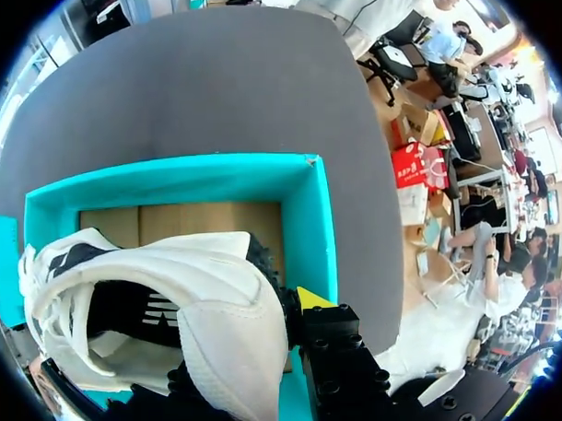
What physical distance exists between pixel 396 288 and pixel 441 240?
1572mm

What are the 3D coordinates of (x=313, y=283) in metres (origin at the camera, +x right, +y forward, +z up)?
(0.030, 0.167, -0.066)

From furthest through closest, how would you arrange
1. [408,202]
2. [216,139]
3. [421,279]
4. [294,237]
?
[421,279], [408,202], [216,139], [294,237]

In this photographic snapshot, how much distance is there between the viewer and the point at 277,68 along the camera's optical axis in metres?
0.32

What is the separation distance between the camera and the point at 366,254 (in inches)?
11.98

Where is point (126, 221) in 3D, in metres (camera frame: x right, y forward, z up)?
(-0.232, 0.225, -0.016)

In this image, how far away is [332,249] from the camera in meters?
0.14

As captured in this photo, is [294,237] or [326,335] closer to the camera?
[326,335]

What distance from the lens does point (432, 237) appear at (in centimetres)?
110.3

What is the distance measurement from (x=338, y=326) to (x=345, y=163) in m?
0.29

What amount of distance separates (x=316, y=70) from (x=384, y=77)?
4.962 ft

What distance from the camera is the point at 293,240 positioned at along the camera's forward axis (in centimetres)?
22.8

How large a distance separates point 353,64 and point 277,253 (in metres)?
0.49

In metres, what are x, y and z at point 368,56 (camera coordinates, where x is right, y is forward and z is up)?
(0.861, 1.330, 1.524)

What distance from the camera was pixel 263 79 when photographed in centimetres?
31.0

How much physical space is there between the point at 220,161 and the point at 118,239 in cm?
23.5

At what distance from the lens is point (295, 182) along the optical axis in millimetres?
192

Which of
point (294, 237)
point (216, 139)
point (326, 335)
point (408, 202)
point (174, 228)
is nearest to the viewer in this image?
point (326, 335)

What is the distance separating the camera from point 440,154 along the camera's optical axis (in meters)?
1.06

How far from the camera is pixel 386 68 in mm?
1028

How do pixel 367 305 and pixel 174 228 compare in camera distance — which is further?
pixel 367 305

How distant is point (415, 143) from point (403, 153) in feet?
0.39
